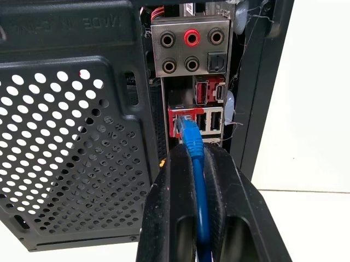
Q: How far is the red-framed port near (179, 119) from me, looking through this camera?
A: about 13 cm
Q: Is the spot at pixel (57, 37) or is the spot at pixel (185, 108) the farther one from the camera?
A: the spot at pixel (185, 108)
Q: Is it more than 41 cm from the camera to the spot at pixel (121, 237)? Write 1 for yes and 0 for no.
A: 0
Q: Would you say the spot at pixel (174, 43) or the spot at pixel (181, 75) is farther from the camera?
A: the spot at pixel (181, 75)
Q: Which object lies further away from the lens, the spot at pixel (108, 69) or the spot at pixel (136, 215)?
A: the spot at pixel (136, 215)
